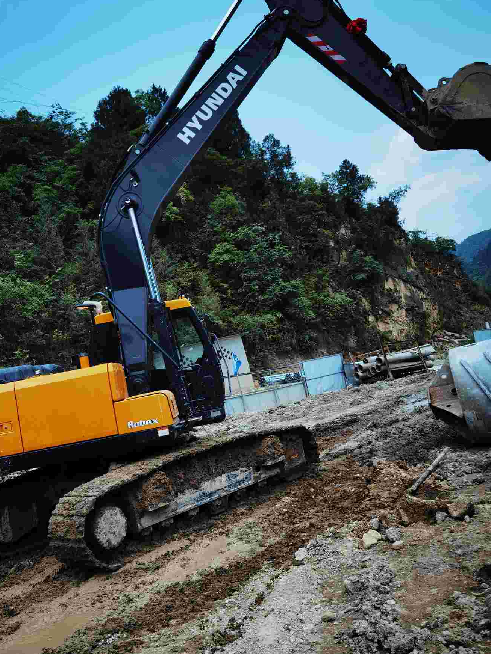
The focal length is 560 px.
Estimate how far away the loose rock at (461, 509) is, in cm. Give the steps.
Opposite edges: (448, 510), (475, 510)
Actual span ≈ 21.3 cm
Span in pixels = 475 − 448 = 27 px
Distance from the camera = focal length × actual span / span in pixels = 560 × 21.3 / 27 = 441.8 cm
